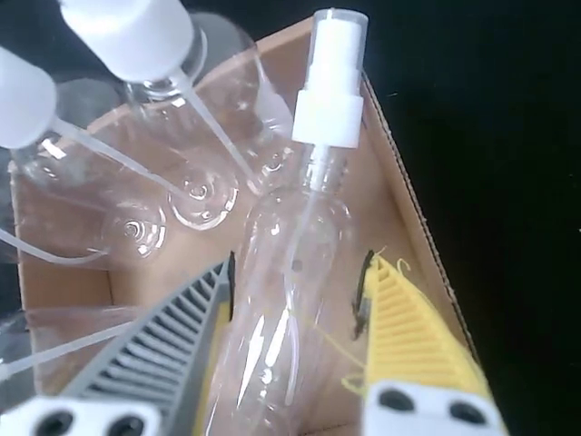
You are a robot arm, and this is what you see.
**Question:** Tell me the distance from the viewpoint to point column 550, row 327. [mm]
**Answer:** 154 millimeters

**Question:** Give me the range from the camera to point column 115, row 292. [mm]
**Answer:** 221 millimeters

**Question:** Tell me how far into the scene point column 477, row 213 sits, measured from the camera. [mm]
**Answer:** 171 millimeters

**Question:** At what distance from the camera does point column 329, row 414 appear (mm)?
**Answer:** 170 millimeters

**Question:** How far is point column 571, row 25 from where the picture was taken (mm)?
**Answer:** 174 millimeters

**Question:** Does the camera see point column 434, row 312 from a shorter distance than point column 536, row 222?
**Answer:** yes

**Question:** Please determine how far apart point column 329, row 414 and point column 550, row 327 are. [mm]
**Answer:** 91 millimeters

